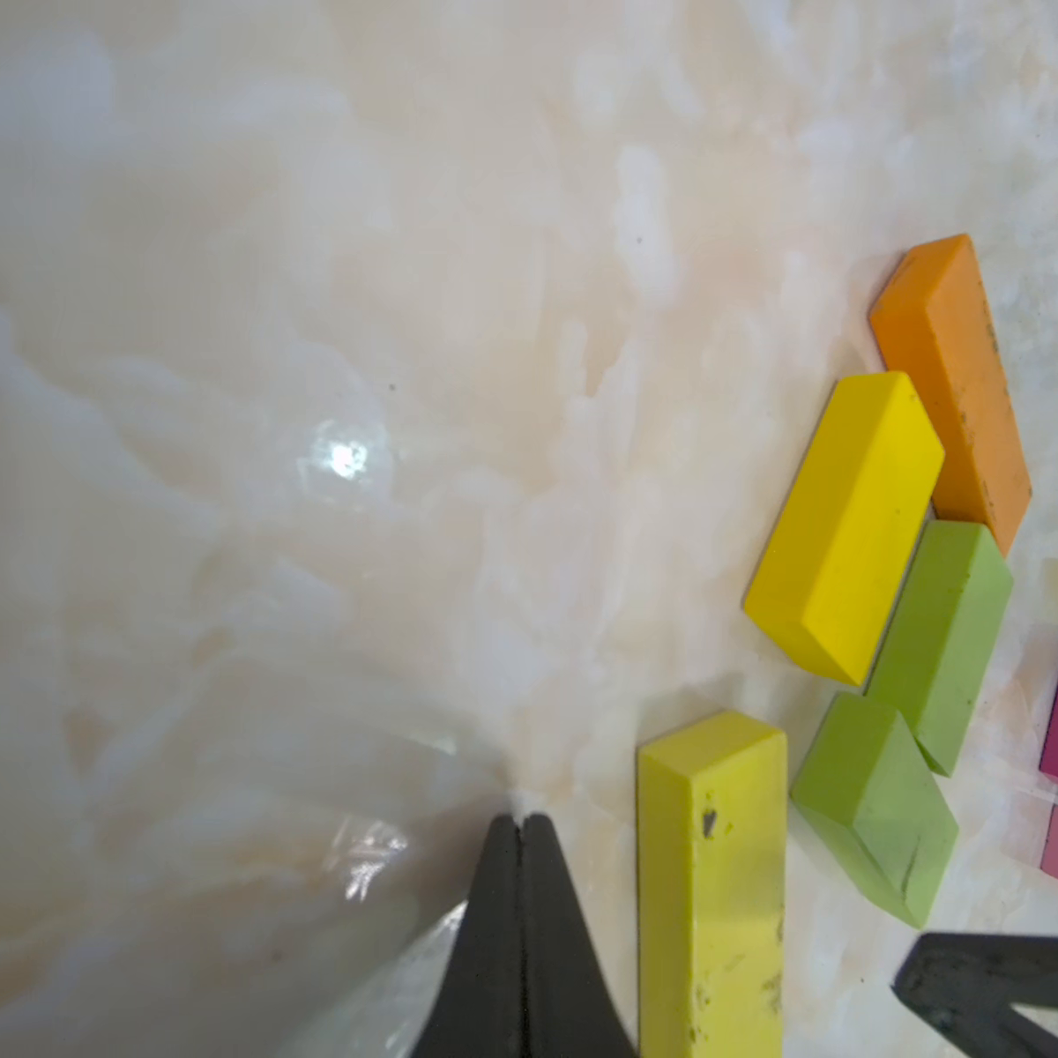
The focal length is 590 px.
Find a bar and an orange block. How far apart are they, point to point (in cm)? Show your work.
Bar: at (713, 878), depth ≈ 10.4 cm
Orange block: at (956, 385), depth ≈ 14.5 cm
Gap in the image plane ≈ 11.6 cm
Depth gap = 14.5 − 10.4 = 4.1 cm
Distance = √(gap in the image plane² + depth gap²) = √(11.6² + 4.1²) = 12.3 cm
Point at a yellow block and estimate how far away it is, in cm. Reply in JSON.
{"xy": [842, 527], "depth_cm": 12.0}
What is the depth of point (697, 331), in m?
0.113
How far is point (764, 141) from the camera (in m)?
0.120
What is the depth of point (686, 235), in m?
0.109
